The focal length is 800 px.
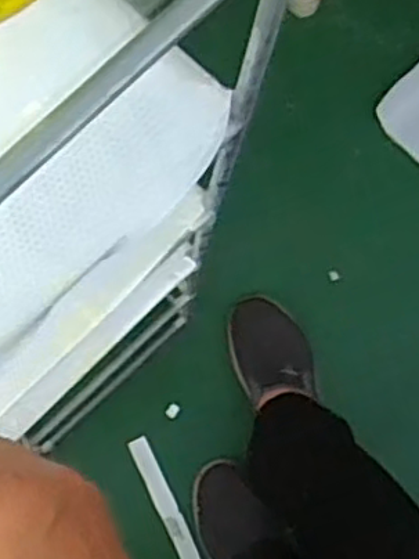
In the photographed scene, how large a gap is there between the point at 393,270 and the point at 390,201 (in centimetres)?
10.5

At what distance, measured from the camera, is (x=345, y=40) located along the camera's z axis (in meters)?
1.269

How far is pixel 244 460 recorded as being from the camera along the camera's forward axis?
108.1 centimetres

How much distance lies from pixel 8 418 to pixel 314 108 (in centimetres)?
72.8

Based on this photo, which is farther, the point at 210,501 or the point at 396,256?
the point at 396,256

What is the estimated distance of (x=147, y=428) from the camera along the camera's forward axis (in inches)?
43.56

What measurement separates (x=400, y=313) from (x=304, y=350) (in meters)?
0.201

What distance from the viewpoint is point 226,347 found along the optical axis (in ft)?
3.662

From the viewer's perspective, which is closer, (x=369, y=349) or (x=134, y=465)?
(x=134, y=465)

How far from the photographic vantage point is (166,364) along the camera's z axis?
3.660 ft

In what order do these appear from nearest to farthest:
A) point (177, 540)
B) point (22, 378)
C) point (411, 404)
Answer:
point (22, 378)
point (177, 540)
point (411, 404)

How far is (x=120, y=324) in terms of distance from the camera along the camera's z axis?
77.0 centimetres

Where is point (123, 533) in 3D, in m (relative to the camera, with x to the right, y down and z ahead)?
(-0.117, 0.346, 1.077)

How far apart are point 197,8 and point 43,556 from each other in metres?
0.204

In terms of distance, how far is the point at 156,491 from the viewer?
108.8 centimetres

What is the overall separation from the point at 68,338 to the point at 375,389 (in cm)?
73.8

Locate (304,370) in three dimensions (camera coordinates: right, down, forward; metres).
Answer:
(0.126, 0.121, 1.070)

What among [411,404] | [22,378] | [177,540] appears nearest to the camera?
[22,378]

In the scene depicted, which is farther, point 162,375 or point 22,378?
point 162,375

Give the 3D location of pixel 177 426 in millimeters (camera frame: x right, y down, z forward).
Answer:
(-45, 206, 1106)

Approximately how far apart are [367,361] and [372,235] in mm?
189

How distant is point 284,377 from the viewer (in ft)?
3.527

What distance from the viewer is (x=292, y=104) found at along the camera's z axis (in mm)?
1235
